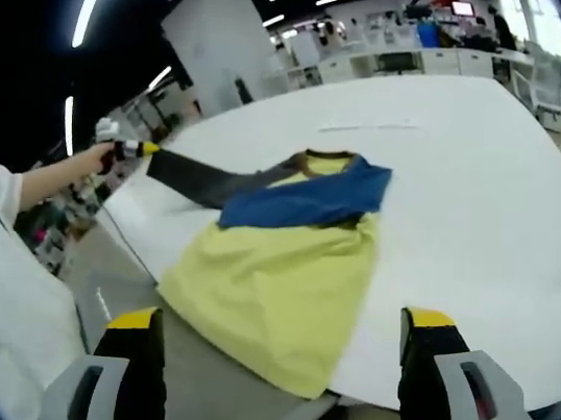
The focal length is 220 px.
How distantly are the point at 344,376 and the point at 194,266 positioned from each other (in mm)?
319

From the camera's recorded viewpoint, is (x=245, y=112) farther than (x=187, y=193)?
Yes

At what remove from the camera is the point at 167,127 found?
4.864 meters

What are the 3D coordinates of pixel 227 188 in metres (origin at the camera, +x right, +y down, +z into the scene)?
(-0.130, -0.054, 0.534)

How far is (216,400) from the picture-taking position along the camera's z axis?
0.632 feet

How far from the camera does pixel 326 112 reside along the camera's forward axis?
0.728 meters

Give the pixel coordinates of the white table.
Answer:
(471, 193)

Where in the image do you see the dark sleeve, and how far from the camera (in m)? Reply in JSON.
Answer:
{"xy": [205, 183], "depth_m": 0.537}

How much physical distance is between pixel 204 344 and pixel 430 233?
14.28 inches

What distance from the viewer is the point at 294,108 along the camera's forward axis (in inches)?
35.36

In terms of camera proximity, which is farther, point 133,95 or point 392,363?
point 133,95

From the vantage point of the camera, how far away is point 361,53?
1.816 meters

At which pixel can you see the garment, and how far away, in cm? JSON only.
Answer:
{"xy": [284, 267], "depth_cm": 31.5}

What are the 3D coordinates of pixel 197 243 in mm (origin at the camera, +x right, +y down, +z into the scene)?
(-166, 66, 418)

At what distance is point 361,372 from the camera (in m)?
0.174

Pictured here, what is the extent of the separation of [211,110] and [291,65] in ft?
4.541

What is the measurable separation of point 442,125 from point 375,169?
269 millimetres

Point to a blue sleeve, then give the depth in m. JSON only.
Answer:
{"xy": [310, 201], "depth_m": 0.388}

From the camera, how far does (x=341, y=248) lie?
295mm

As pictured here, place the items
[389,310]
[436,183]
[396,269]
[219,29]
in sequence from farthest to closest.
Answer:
[219,29], [436,183], [396,269], [389,310]

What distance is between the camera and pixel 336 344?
8.04 inches
